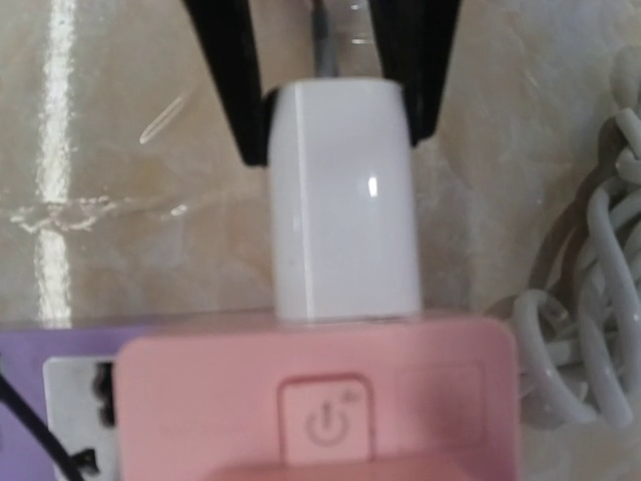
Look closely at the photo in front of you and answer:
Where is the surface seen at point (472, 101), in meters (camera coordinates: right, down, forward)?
(0.052, -0.046, 0.163)

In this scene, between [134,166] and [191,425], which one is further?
[134,166]

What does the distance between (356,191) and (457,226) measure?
8.0 cm

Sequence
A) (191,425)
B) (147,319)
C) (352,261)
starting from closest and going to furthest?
(191,425), (352,261), (147,319)

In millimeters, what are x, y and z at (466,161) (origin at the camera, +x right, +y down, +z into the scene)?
(49, -26, 161)

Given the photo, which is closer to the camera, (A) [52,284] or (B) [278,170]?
(B) [278,170]

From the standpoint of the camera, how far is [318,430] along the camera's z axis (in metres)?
0.067

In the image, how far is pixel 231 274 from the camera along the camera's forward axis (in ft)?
0.496

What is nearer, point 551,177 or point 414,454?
point 414,454

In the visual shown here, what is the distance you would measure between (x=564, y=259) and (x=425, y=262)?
5.0 centimetres

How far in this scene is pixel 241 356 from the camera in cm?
6.8

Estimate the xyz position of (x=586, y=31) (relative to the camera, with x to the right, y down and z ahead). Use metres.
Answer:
(0.101, -0.078, 0.170)

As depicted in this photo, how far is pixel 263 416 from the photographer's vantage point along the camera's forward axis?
67 millimetres

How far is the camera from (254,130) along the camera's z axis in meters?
0.096

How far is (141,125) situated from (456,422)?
0.126 metres

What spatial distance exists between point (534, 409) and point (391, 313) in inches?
4.01

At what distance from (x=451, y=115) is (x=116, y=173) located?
108 mm

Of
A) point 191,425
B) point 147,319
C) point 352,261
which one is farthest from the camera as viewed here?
point 147,319

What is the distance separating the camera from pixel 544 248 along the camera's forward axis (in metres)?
0.161

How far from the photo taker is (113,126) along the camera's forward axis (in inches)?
5.94

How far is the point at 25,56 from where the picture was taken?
0.490ft

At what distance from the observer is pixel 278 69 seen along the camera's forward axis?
157 millimetres
